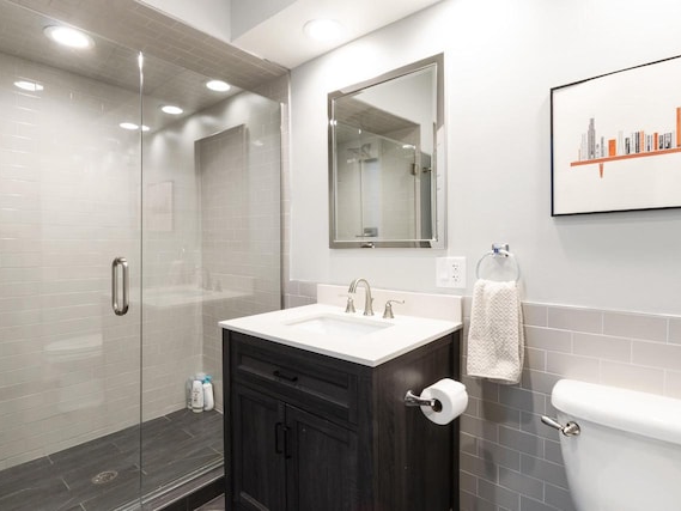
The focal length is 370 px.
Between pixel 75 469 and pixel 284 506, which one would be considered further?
pixel 75 469

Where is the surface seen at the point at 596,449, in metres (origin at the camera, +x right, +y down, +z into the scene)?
(0.71, 0.53, 1.00)

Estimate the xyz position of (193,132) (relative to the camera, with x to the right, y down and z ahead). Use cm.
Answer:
(-85, -71, 220)

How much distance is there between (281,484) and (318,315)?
26.4 inches

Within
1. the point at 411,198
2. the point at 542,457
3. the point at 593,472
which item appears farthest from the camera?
the point at 411,198

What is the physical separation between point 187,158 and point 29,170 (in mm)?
720

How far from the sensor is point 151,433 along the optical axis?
2.08m

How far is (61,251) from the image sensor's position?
2.03m

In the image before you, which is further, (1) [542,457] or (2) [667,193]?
(1) [542,457]

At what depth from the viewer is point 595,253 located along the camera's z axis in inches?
46.6

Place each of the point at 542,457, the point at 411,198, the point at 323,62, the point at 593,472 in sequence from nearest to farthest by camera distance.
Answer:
the point at 593,472
the point at 542,457
the point at 411,198
the point at 323,62

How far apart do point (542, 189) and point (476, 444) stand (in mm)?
1006

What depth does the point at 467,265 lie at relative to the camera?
1.48 metres

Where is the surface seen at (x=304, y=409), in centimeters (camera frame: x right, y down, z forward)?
(-12, 52, 127)

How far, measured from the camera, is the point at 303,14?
5.52 ft

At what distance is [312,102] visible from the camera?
2.07m

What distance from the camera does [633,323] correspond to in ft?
3.65

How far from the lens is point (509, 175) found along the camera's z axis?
136cm

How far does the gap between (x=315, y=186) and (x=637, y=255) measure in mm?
1470

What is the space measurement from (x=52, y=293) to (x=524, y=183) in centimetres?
233

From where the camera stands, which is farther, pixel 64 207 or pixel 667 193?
pixel 64 207

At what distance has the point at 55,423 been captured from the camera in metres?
2.02

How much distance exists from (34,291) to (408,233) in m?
1.92
